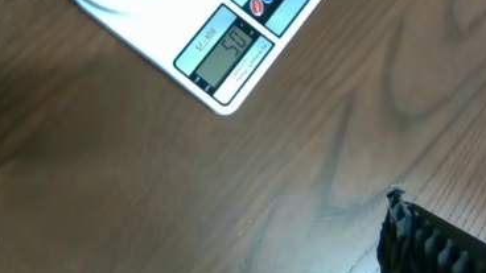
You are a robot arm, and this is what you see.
Does the direction the gripper faces take it within 3cm of the scale seen at (211, 23)? Answer yes or no. No
Compute the distance along the gripper's forward axis from the finger tips to the scale seen at (211, 23). 26.0cm
